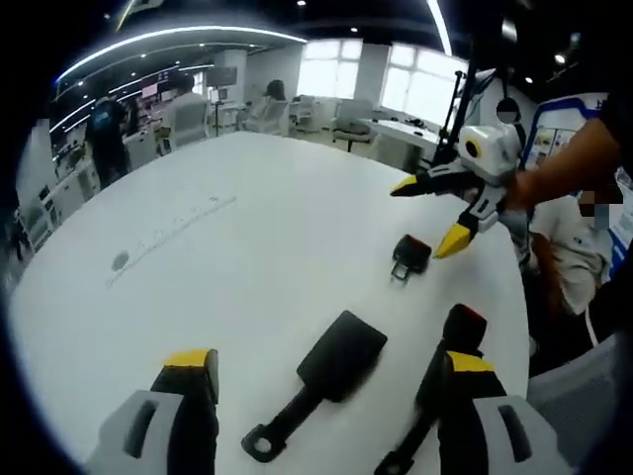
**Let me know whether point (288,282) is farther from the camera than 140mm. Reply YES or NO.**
YES.

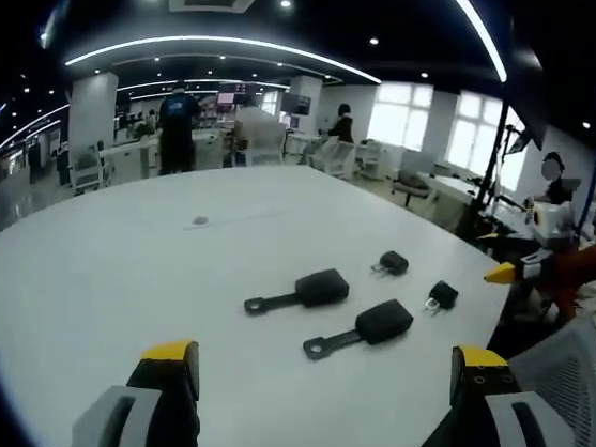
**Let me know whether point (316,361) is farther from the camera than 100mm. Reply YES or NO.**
YES.

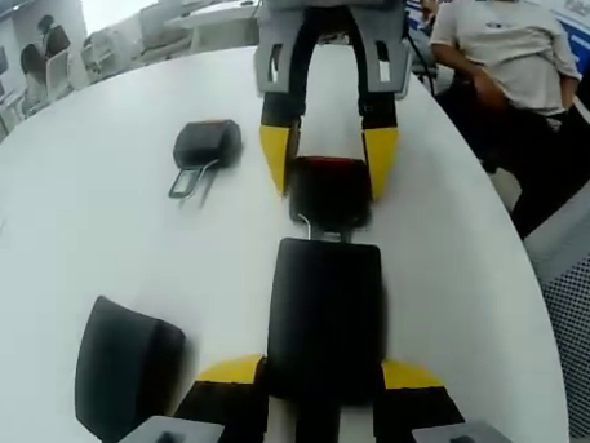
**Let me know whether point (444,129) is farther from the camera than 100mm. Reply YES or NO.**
YES.

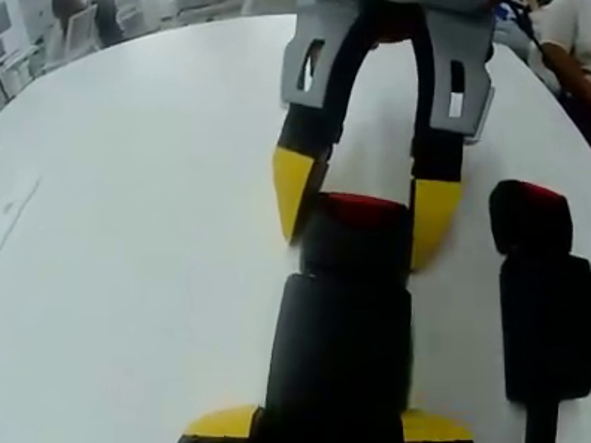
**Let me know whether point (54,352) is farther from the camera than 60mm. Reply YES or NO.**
YES.

